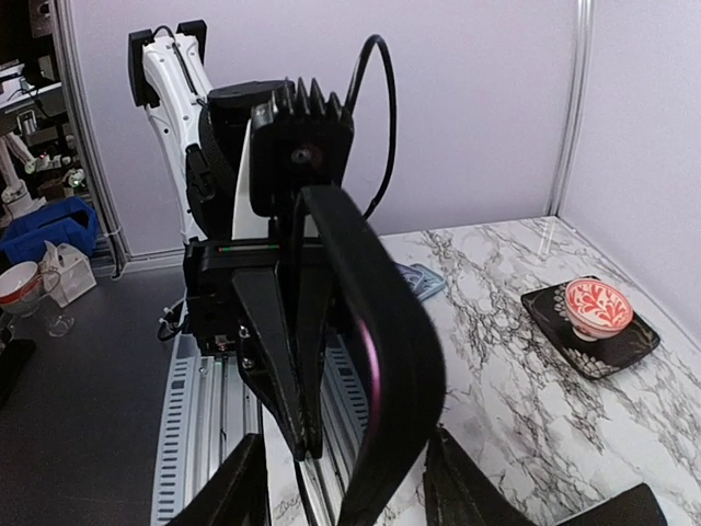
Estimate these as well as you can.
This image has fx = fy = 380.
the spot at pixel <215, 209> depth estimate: 28cm
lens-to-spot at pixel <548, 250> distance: 70cm
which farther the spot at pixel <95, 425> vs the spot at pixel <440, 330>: The spot at pixel <440, 330>
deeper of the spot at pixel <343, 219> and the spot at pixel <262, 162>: The spot at pixel <262, 162>
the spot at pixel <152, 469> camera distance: 36cm
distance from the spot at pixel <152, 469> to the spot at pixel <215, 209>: 32cm
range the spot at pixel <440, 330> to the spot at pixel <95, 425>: 51cm
